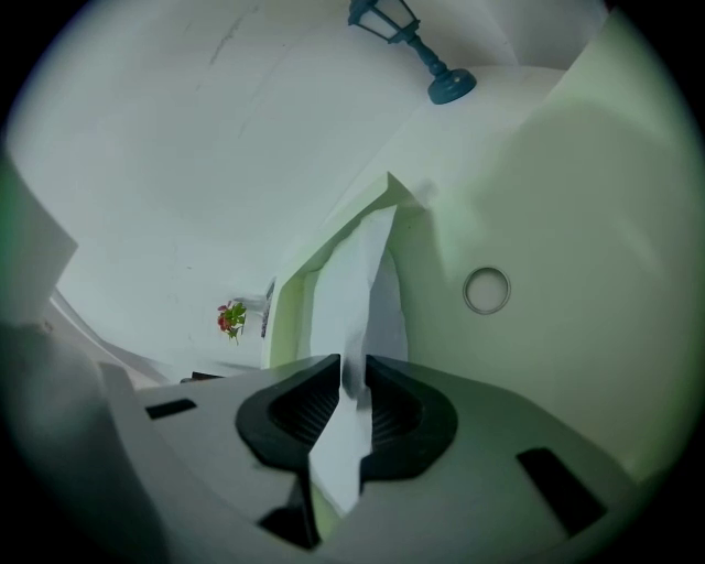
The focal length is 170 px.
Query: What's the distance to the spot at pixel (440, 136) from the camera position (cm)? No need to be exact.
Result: 14 centimetres
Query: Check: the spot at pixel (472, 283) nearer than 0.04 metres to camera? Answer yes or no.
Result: no
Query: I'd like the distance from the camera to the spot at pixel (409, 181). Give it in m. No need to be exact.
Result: 0.16 metres
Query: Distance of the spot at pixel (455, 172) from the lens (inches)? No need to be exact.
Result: 5 inches
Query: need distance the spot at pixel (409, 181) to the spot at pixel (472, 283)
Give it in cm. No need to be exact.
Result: 13 centimetres
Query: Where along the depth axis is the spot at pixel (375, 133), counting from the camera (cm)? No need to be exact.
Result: 22 centimetres
